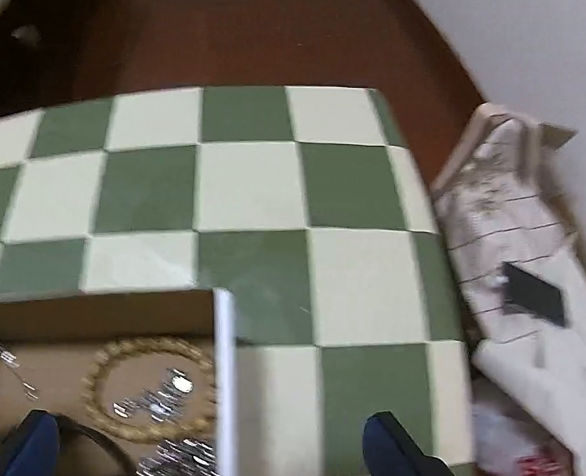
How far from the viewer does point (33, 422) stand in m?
0.078

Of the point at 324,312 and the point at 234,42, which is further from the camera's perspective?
the point at 234,42

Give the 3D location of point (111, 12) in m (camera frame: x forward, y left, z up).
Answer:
(1.168, 0.589, 0.849)

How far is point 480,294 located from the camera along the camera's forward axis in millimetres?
584

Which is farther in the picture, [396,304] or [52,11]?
[52,11]

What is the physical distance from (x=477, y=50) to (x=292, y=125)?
96.7 centimetres

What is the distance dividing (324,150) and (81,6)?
4.810 feet

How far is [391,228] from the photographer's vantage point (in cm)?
28.1

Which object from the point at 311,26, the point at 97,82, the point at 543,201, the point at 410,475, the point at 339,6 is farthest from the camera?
the point at 339,6

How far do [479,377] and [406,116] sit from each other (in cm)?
66.6

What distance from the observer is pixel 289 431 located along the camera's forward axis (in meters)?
0.207

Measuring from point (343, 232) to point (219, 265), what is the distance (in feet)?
0.285

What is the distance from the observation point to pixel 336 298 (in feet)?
0.819

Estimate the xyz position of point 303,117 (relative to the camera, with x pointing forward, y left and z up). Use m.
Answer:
(0.324, -0.012, 0.100)

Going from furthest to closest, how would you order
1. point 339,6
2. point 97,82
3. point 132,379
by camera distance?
point 339,6 > point 97,82 > point 132,379

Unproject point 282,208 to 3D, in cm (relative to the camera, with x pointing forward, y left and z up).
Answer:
(27.7, 0.7, 2.0)

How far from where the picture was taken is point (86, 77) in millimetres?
973

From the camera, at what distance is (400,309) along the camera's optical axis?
0.826 ft

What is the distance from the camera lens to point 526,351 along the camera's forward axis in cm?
50.5

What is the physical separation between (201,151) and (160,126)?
0.046 metres

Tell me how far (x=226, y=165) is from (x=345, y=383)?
0.174 meters

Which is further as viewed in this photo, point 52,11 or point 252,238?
point 52,11

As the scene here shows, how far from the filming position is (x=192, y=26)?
3.681 ft
